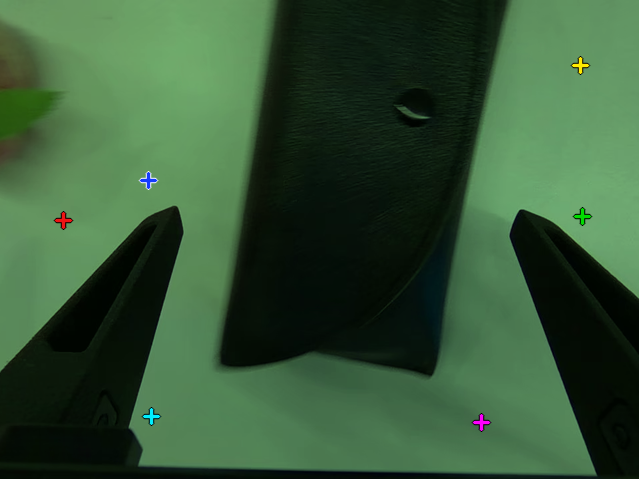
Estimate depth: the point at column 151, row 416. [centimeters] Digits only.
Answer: 24.1
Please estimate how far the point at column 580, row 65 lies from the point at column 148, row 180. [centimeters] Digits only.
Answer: 20.7
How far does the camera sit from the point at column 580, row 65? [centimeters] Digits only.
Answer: 18.4
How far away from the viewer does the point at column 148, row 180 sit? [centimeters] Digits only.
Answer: 22.3
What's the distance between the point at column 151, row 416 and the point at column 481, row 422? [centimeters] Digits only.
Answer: 17.6
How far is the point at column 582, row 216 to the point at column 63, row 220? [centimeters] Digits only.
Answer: 26.2
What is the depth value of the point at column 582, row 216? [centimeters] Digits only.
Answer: 18.5
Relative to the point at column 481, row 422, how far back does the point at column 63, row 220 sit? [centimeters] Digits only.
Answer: 3.9
